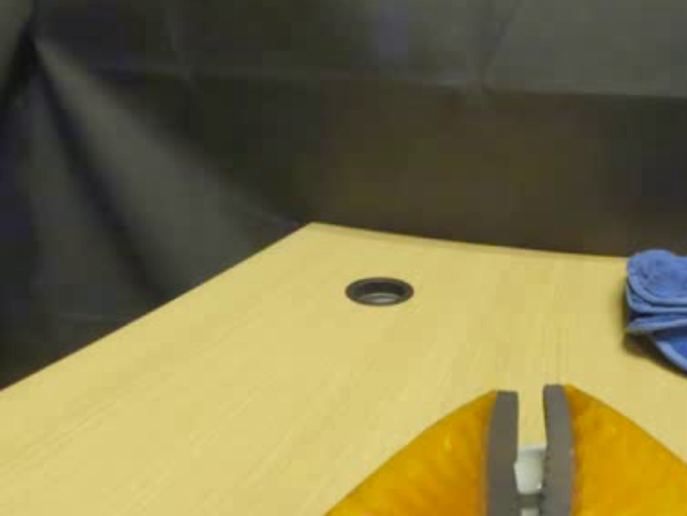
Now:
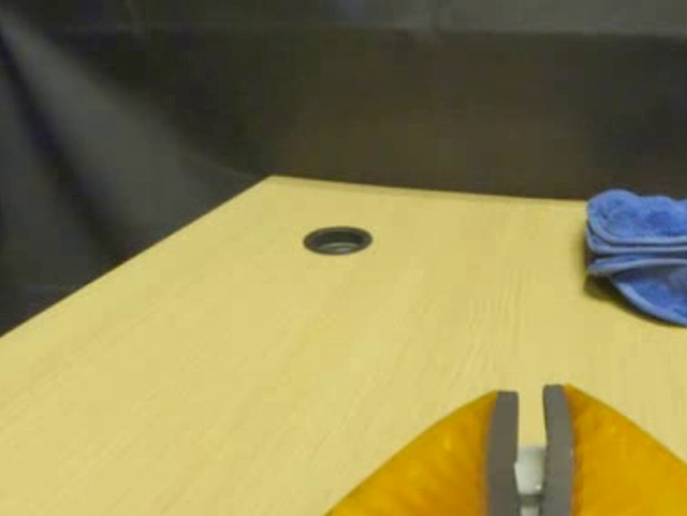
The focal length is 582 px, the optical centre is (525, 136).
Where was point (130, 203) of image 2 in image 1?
[170, 242]
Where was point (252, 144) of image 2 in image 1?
[295, 191]
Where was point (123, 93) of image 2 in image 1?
[166, 133]
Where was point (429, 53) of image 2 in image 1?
[474, 108]
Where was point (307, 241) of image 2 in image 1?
[349, 290]
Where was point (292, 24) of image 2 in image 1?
[339, 74]
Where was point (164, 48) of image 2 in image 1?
[210, 91]
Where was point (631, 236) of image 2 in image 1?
[671, 296]
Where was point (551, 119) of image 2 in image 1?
[593, 175]
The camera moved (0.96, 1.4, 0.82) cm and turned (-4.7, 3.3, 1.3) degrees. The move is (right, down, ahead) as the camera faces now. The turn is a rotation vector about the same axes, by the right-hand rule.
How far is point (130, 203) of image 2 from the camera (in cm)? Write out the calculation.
Same point in image 1: (170, 242)
Lens distortion: too large to triangulate
Depth by eye ≈ 58.6 cm
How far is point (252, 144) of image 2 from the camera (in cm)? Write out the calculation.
Same point in image 1: (295, 191)
Lens distortion: too large to triangulate
Depth by eye ≈ 61.0 cm
